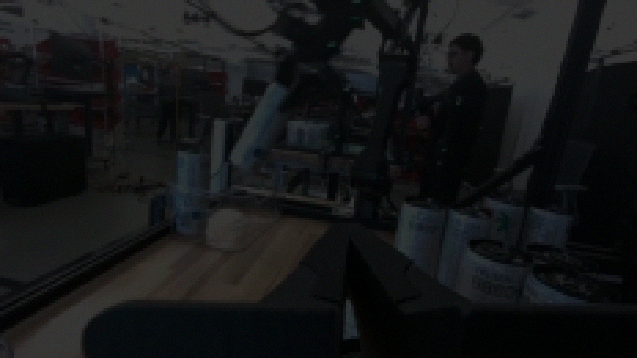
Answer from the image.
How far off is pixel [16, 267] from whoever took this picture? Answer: 6.4 feet
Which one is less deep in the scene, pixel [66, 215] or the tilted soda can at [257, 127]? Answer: The tilted soda can at [257, 127]
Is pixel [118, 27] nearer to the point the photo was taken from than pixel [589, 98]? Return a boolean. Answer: False
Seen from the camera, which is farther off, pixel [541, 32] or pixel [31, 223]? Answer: Pixel [541, 32]
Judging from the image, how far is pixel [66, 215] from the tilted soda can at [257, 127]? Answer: 10.1 feet
